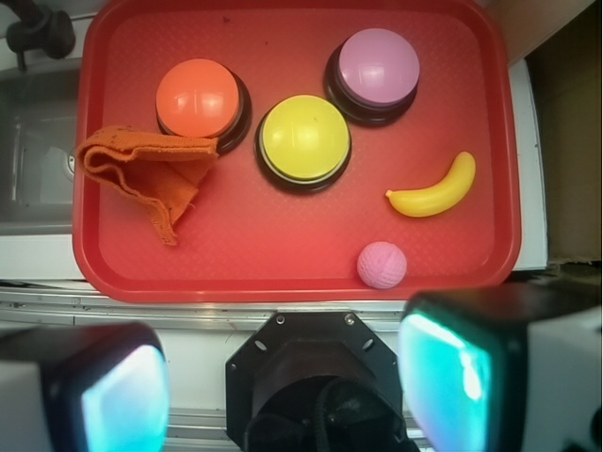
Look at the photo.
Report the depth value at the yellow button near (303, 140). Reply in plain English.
The yellow button near (303, 140) sits 10.1 inches from the camera.
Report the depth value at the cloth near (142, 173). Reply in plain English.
The cloth near (142, 173) sits 10.2 inches from the camera.
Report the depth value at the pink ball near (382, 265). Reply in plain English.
The pink ball near (382, 265) sits 10.2 inches from the camera.
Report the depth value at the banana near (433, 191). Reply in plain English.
The banana near (433, 191) sits 10.9 inches from the camera.
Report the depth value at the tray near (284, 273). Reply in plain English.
The tray near (284, 273) sits 11.4 inches from the camera.
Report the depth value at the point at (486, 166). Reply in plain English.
The point at (486, 166) sits 11.5 inches from the camera.
